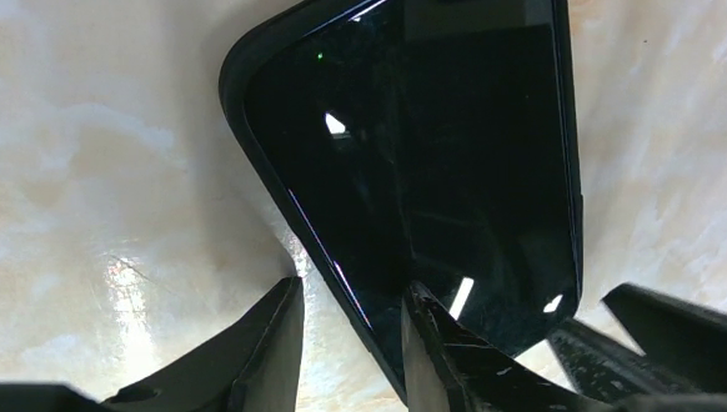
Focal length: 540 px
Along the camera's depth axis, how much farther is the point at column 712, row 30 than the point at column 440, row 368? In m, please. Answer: By about 0.076m.
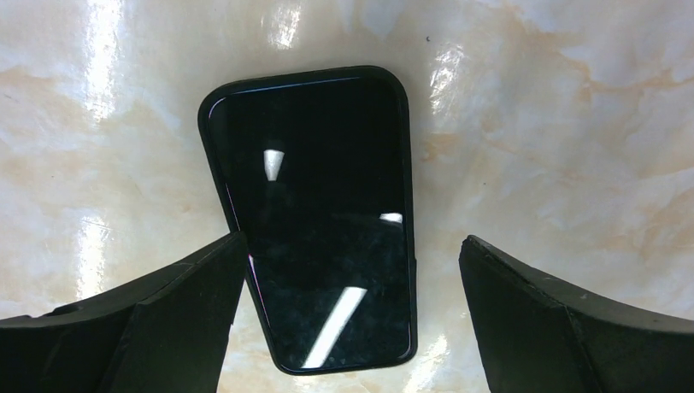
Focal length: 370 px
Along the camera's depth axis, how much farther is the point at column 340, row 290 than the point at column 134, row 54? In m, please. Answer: By about 0.040m.
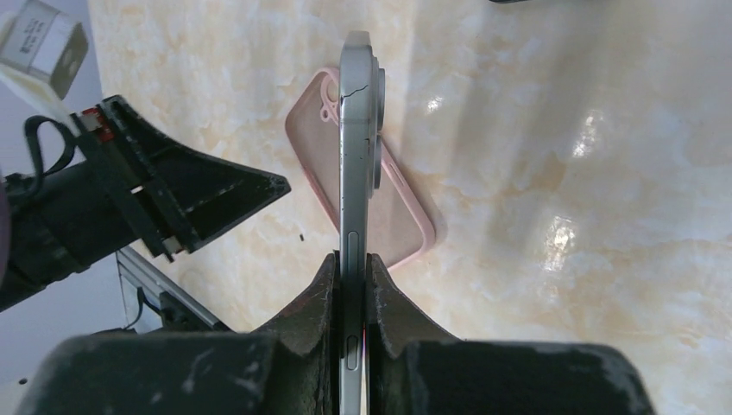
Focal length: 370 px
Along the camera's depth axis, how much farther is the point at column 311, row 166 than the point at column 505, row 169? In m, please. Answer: By about 0.104m.
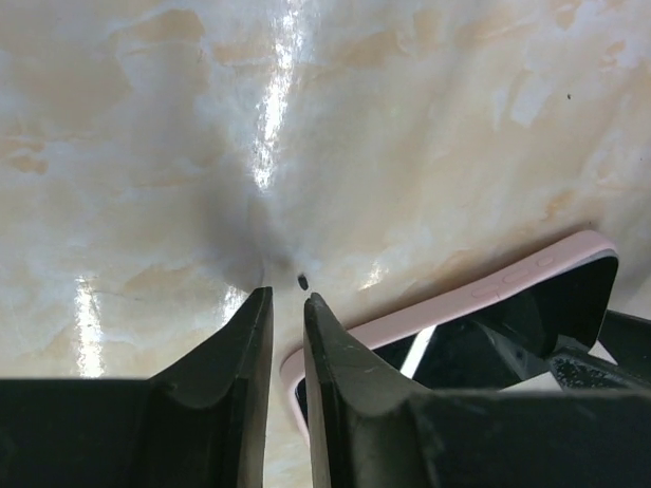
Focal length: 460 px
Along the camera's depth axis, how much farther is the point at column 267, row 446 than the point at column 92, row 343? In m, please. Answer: By about 0.078m.
